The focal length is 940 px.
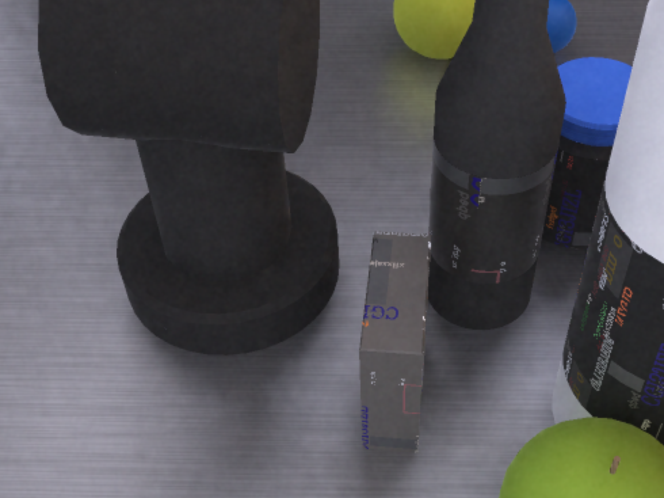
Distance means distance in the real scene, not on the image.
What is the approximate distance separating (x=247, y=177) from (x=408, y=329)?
0.110 metres

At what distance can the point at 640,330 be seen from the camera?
14.70 inches

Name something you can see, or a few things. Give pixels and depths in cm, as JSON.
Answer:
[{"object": "box", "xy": [395, 341], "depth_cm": 41.1}, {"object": "bottle", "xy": [496, 143], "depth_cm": 41.7}]

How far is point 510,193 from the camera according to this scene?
1.444 ft

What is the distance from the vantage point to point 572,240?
54.3 cm

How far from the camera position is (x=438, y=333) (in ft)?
1.701

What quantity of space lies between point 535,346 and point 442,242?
82mm

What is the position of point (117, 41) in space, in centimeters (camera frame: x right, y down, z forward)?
(-8.8, -8.5, 39.1)

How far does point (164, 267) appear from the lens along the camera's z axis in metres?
0.512

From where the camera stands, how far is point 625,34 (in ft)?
2.273

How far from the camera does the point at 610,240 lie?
1.202 feet

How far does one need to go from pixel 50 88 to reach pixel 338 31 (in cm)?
34.0

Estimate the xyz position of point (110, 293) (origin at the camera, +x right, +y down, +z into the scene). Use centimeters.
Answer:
(-12.8, 2.6, 54.7)

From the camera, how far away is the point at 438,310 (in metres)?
0.525

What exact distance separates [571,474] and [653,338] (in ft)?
0.209
